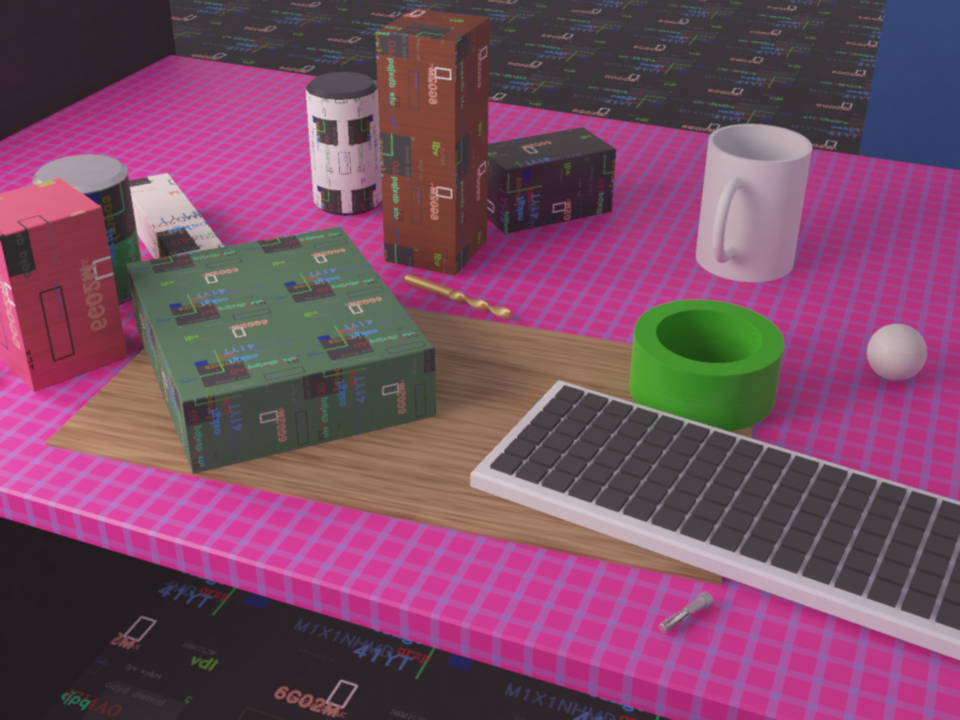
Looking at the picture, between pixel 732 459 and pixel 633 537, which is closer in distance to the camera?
pixel 633 537

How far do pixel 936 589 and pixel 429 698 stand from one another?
1.048 m

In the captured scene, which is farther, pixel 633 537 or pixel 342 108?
pixel 342 108

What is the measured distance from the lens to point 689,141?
52.47 inches

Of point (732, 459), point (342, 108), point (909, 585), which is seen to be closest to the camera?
point (909, 585)

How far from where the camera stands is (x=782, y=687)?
26.03 inches

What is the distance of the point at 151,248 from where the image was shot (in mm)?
1078

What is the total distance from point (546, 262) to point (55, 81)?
659 mm

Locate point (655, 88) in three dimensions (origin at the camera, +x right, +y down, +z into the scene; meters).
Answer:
(0.536, -0.829, 3.712)

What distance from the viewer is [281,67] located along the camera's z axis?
3.855m

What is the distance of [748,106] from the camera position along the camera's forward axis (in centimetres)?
358.4

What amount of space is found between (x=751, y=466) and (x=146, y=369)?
0.454 metres

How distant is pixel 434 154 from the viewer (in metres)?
1.010

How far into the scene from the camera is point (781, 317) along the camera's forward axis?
1.005 meters

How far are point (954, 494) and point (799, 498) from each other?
11.8 centimetres

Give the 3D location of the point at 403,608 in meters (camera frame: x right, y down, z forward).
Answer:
(-0.045, 0.146, 0.713)

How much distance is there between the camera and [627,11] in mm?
4411
